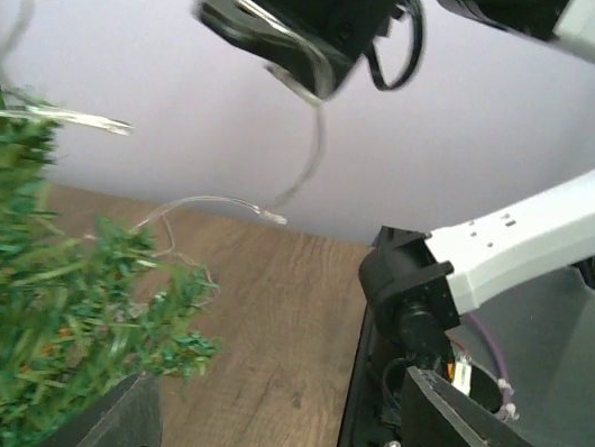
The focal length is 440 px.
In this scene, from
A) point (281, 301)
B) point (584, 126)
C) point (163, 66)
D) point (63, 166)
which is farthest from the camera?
point (63, 166)

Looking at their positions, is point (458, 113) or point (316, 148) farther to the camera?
point (316, 148)

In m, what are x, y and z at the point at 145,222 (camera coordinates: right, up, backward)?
(-0.237, 0.001, -0.675)

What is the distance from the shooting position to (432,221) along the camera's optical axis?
2.305ft

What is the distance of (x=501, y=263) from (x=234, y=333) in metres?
0.287

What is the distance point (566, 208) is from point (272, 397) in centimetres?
30.3

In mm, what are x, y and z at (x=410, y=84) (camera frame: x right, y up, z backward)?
(155, 191, -618)

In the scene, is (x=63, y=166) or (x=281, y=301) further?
(x=63, y=166)

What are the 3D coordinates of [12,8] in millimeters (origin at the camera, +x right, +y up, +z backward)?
(-469, 355, -711)

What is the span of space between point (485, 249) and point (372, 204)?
36.6 centimetres

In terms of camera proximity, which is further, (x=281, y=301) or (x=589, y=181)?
(x=281, y=301)

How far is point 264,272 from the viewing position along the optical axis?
0.595 metres

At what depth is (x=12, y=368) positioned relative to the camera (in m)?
0.160

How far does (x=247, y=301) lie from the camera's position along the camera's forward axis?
54.0 cm

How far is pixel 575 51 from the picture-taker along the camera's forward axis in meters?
0.278

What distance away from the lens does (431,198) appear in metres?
0.685

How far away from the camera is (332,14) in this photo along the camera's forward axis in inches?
7.18

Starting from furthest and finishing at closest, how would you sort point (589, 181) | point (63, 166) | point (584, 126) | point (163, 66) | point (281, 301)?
point (63, 166) > point (163, 66) > point (584, 126) > point (281, 301) > point (589, 181)

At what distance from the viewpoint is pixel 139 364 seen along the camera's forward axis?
200 millimetres

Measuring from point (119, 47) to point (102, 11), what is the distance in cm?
5.5

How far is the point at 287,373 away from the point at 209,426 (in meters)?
0.097

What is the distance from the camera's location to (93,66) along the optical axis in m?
0.723

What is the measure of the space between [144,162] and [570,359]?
0.699m
